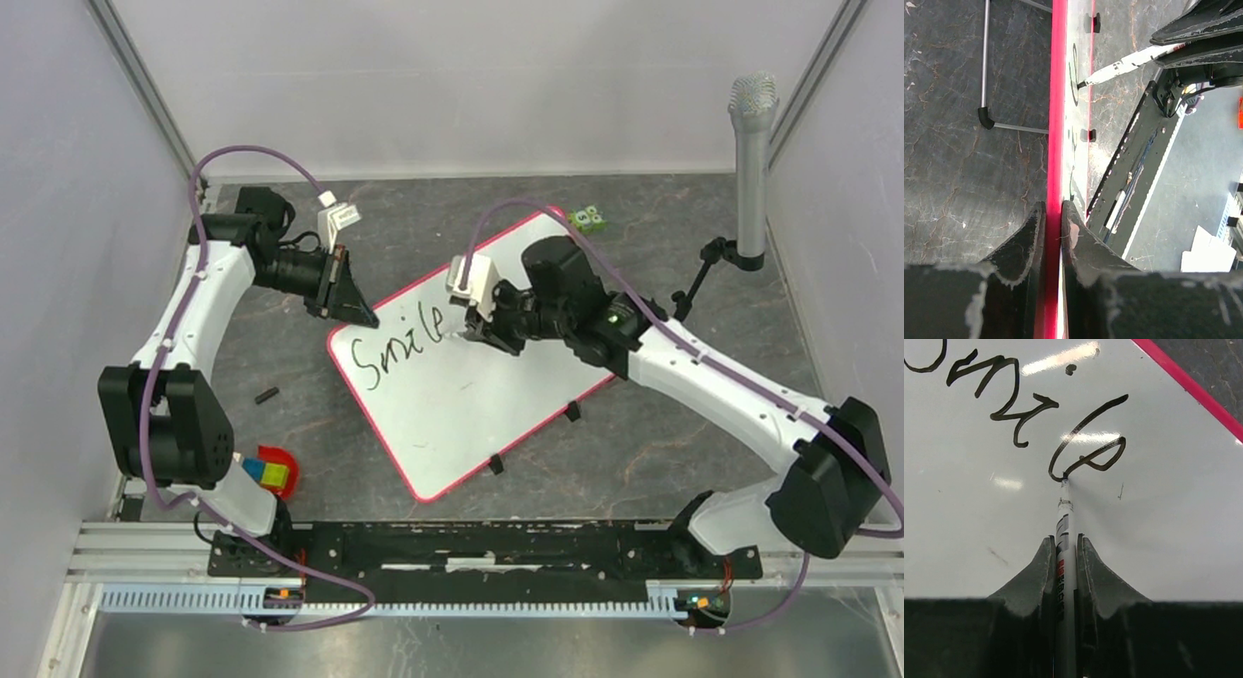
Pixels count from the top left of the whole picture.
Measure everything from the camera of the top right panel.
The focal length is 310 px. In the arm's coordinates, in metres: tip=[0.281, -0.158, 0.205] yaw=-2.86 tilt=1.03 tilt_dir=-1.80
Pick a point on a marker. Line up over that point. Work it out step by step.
Marker: at (1117, 68)
Spot straight below the gripper: (928, 184)
Error right in the picture ≈ 0.068 m
Error up in the picture ≈ 0.084 m
Picture right, in the arm's axes = (cos(yaw), sin(yaw)) = (cos(-2.86), sin(-2.86)) = (-0.961, -0.278)
Picture up, in the arm's axes = (-sin(yaw), cos(yaw)) = (0.278, -0.961)
Move = error right * picture right + error up * picture up = 0.068 * (-0.961, -0.278) + 0.084 * (0.278, -0.961) = (-0.042, -0.100) m
New position = tip + move = (0.281, -0.158) + (-0.042, -0.100) = (0.239, -0.258) m
Distance to move = sqrt((-0.042)^2 + (-0.100)^2) = 0.108 m
Lined up before moving (within 0.02 m)? 0.108 >= 0.02, so no
